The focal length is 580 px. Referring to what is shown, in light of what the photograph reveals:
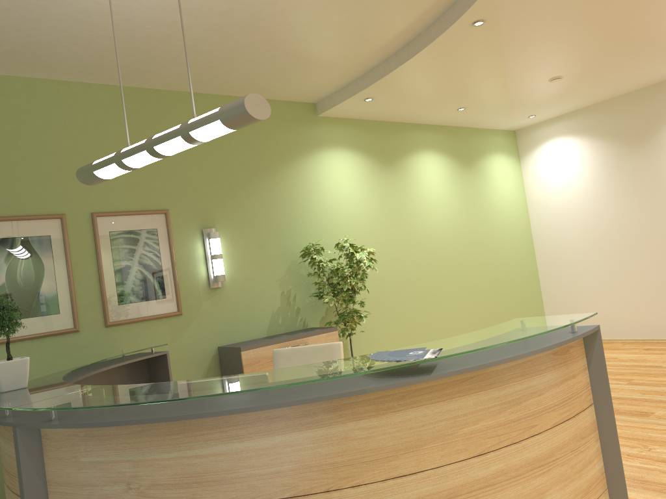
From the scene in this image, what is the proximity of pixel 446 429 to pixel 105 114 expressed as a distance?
4345 mm

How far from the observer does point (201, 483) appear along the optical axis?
2060mm

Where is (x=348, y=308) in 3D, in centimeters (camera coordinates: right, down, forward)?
(17, 62, 605)

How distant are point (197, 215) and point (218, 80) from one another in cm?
131

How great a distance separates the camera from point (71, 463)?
7.37ft

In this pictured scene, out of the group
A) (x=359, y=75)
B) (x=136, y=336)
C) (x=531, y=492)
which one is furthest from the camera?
(x=359, y=75)

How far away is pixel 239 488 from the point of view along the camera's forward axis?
204 centimetres

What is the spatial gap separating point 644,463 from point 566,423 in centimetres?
174

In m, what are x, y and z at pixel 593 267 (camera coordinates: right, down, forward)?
(3.74, 0.26, 8.28)

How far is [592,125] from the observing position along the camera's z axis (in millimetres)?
8119

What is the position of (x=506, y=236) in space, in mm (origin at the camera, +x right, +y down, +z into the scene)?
(2594, -199, 8599)

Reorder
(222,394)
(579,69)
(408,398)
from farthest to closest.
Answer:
1. (579,69)
2. (408,398)
3. (222,394)

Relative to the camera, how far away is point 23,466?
7.62ft

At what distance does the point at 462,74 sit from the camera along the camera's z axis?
5.93 meters

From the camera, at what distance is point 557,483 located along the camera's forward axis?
237 cm

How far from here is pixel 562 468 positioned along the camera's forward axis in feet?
7.87

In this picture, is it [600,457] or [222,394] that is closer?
[222,394]

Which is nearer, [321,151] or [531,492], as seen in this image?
[531,492]

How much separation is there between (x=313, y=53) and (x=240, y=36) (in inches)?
31.8

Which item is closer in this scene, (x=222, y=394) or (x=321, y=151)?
(x=222, y=394)

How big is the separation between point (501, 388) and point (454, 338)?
32 centimetres

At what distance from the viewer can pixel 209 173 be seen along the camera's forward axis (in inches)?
226

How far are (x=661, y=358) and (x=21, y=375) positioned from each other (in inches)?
259
